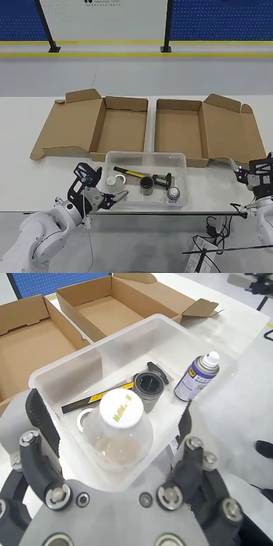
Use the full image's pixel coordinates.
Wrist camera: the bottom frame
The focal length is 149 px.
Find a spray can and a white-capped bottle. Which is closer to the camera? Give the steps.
Spray can: pixel (196, 377), depth ≈ 25.1 cm
White-capped bottle: pixel (120, 428), depth ≈ 9.0 cm
Depths: 9.0 < 25.1
Answer: white-capped bottle
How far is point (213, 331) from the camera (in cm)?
46.5
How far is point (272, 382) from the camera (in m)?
1.327
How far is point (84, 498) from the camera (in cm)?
6.1
